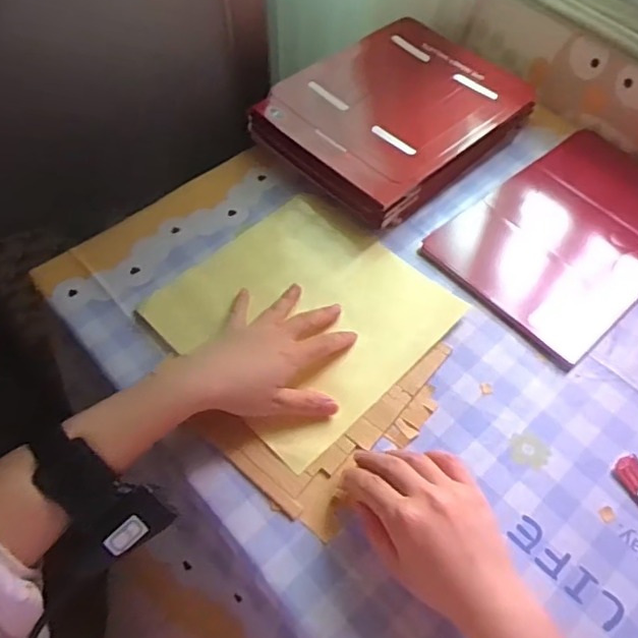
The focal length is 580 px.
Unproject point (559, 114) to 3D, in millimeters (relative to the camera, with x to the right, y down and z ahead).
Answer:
(284, -242, 680)

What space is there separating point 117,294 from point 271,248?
0.483ft

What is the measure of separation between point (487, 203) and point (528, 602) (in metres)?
0.390

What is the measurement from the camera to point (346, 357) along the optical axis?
0.496 metres

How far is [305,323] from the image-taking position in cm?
48.7

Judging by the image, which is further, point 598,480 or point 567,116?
point 567,116

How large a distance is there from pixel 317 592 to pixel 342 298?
245 millimetres

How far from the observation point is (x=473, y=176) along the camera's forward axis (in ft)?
2.039

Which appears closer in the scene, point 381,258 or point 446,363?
point 446,363

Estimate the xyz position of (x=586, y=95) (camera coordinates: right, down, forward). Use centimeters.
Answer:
(30.2, -25.3, 64.6)

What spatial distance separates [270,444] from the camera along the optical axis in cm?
45.0

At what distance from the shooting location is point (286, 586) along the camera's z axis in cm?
40.1

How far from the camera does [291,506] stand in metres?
0.428

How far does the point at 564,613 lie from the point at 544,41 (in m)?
0.583

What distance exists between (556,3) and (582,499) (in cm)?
51.4

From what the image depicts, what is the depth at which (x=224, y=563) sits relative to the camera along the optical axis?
0.524 meters

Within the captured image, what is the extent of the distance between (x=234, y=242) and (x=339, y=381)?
0.181m

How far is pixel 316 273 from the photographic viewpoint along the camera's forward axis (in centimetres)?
54.5

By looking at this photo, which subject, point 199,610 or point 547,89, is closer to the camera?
point 199,610

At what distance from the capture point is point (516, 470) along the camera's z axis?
17.64 inches

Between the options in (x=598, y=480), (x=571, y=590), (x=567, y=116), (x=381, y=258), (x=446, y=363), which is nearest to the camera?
(x=571, y=590)

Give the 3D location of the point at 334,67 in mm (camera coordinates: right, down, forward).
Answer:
(17, -287, 659)

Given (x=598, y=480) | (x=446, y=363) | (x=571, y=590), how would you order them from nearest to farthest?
(x=571, y=590)
(x=598, y=480)
(x=446, y=363)
